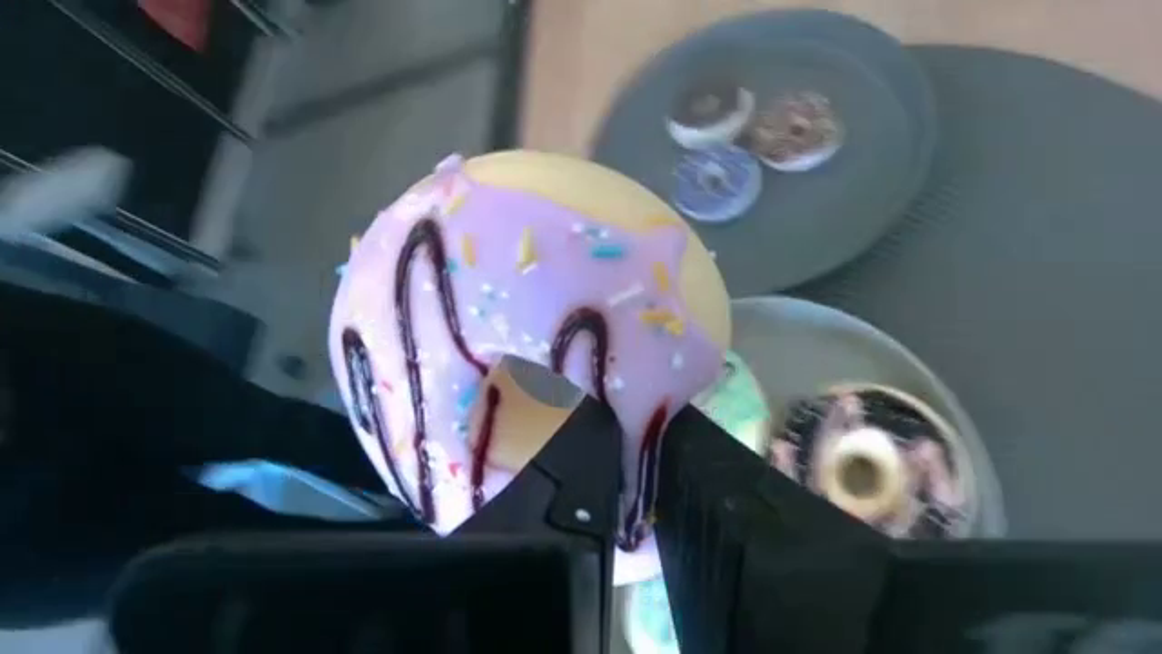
To pick up the blue mini donut at pixel [716, 173], how wide is it across (centimeters)? A rough figure will do. Leave out the unit.
=> 5
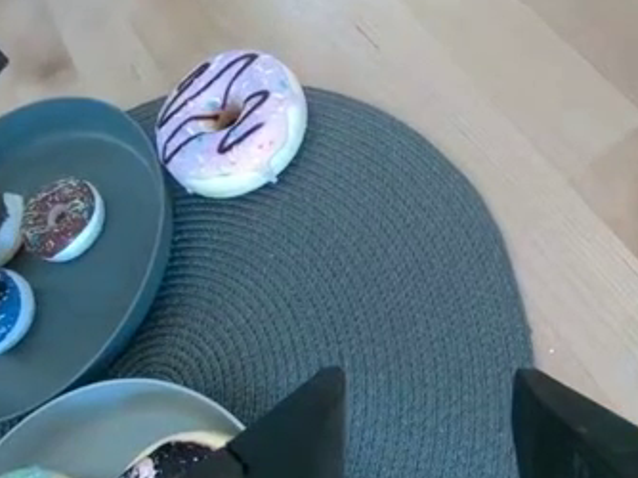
To pick up the pink-iced donut, how wide is it across (centimeters)? A rough figure will do. Leave out the unit.
=> 8
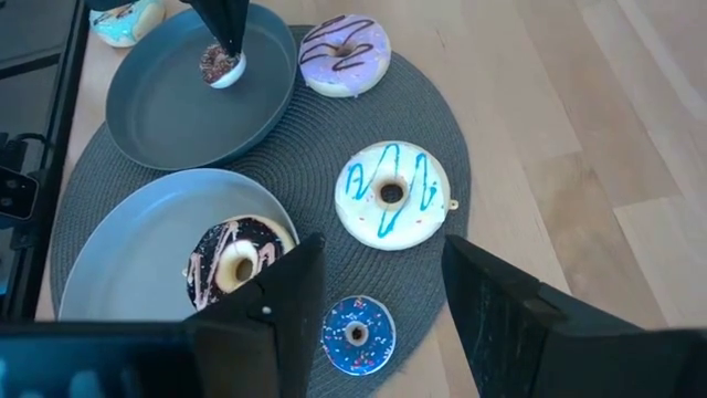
To pick up the cream-white donut at pixel [393, 167], how wide is it across (centimeters)? A rough figure will do. Leave out the unit.
=> 8
